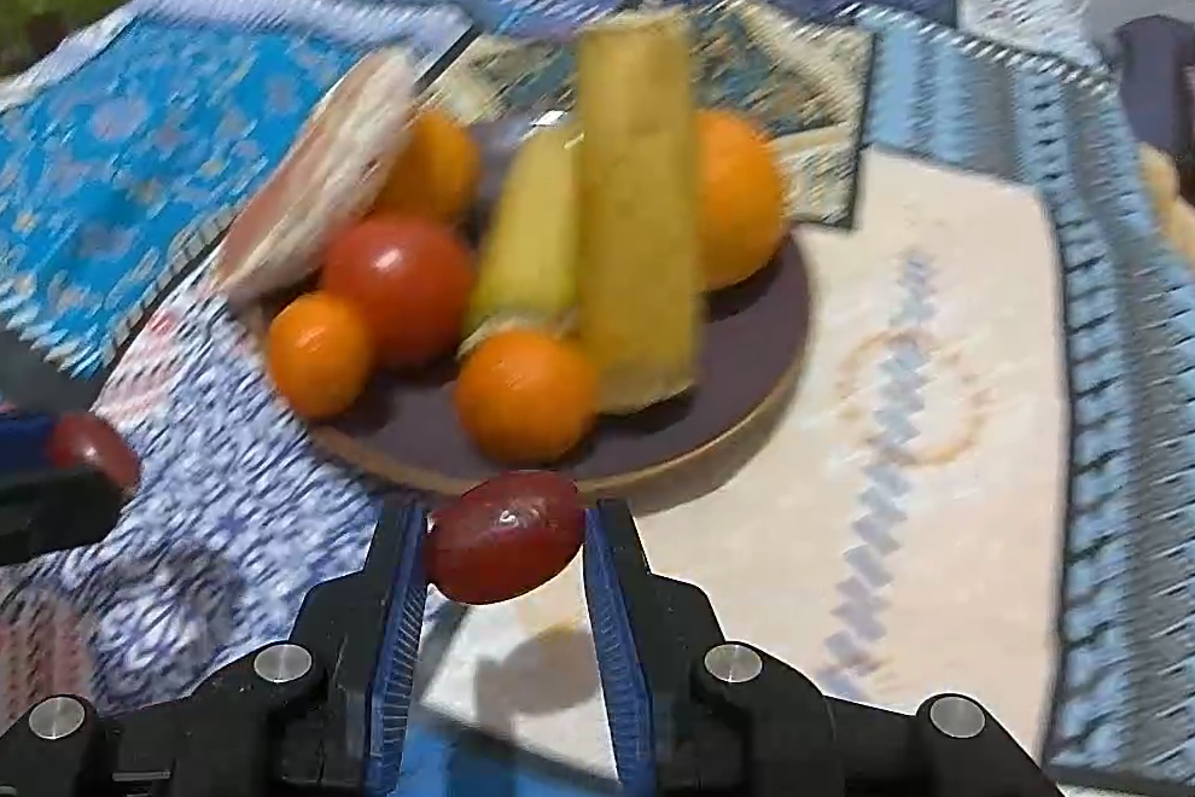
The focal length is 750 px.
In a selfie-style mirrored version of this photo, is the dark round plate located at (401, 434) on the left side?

no

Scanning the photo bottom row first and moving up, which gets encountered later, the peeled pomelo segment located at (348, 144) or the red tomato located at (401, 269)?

the peeled pomelo segment

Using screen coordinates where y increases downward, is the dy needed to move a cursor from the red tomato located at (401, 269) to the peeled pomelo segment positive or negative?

negative

